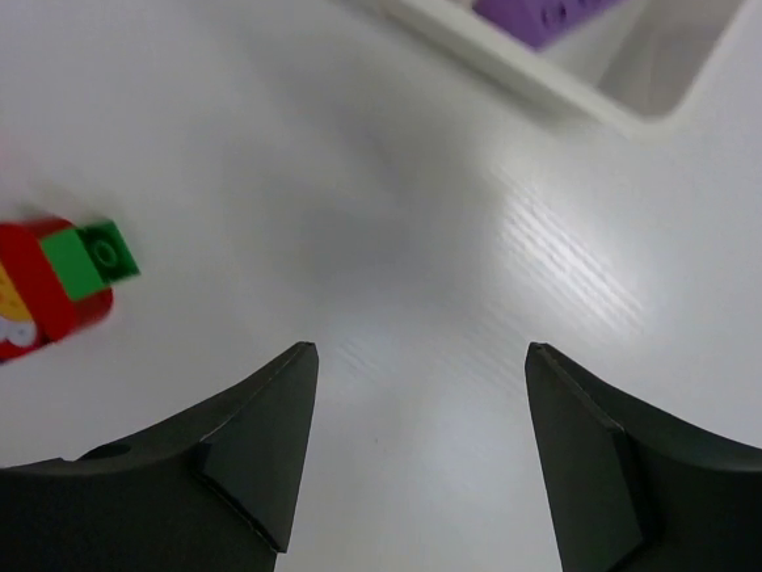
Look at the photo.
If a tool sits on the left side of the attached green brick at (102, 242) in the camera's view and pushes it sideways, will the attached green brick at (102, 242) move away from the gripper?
no
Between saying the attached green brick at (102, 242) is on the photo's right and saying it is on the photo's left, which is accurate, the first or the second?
the second
